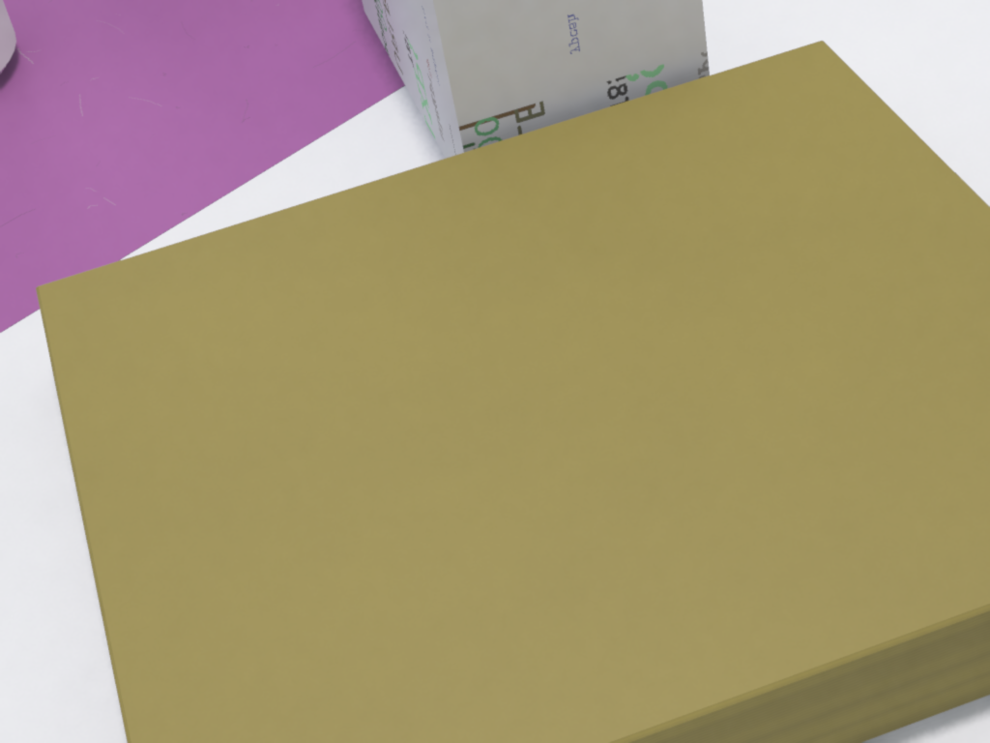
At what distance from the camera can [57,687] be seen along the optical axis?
0.368m

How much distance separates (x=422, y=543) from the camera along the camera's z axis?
1.140ft

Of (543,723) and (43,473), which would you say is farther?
(43,473)

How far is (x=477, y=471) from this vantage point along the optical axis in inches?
14.18

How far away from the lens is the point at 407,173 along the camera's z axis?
446 millimetres

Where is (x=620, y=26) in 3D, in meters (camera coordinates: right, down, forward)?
(0.031, -0.085, 0.449)

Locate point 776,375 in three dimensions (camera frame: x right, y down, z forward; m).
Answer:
(0.057, 0.001, 0.368)

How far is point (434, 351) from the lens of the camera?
15.41 inches

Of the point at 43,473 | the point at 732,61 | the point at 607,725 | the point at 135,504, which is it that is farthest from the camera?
the point at 732,61

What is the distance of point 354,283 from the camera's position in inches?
16.33

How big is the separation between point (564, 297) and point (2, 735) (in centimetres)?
14.9

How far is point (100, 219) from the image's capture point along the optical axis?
19.61 inches

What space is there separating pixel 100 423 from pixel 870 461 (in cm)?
16.3

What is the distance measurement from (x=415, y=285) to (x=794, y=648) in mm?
137

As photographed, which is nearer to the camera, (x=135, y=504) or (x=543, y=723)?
(x=543, y=723)

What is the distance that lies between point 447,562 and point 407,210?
11.9 cm

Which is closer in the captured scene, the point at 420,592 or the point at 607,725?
the point at 607,725

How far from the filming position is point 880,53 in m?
0.499

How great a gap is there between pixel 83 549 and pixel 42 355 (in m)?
0.075

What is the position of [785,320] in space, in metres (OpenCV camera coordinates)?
(0.061, -0.011, 0.380)

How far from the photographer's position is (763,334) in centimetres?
37.8

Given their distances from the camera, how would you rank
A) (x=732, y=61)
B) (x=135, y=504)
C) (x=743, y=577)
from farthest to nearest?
(x=732, y=61)
(x=135, y=504)
(x=743, y=577)

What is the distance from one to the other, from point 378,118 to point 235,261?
102 millimetres
